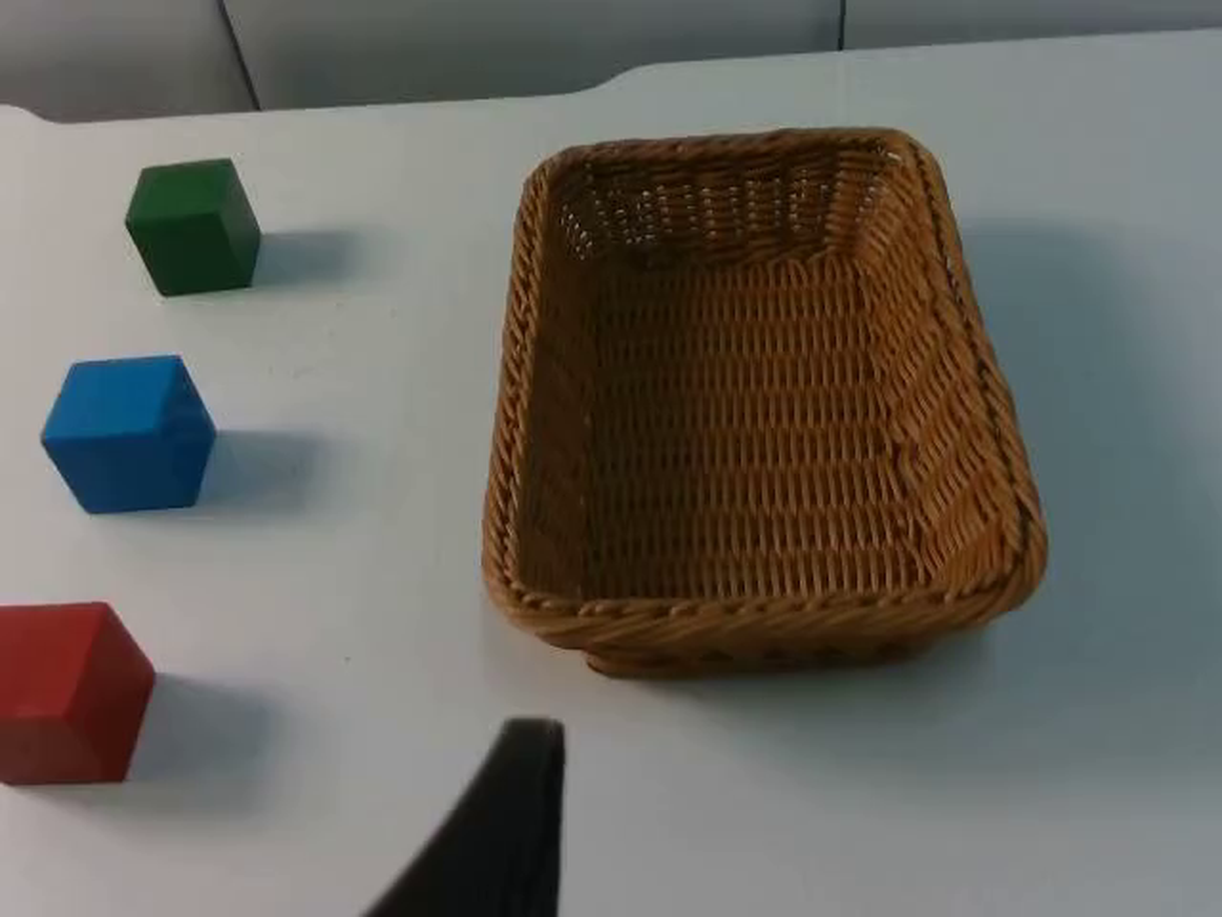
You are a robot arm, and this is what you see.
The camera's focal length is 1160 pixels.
**Question:** Which is narrower in reality: the wicker basket at pixel (760, 463) or the blue cube at pixel (128, 430)?
**Answer:** The blue cube.

**Question:** Compared to the green cube at pixel (193, 224), does the wicker basket at pixel (760, 463) lie to the left or the right in this wrist-camera image?
**Answer:** Right.

**Question:** For the red cube at pixel (79, 677) to end up at the wicker basket at pixel (760, 463), does it shift right or left?
**Answer:** Right.

**Question:** Is the width of the green cube at pixel (193, 224) over 1 inch? Yes or no?
**Answer:** Yes.

**Question:** Against the green cube at pixel (193, 224), is the red cube at pixel (79, 677) down or up in the picture?
**Answer:** Down.

**Question:** Which horizontal direction in the frame leads the blue cube at pixel (128, 430) to the wicker basket at pixel (760, 463)?
**Answer:** Right.

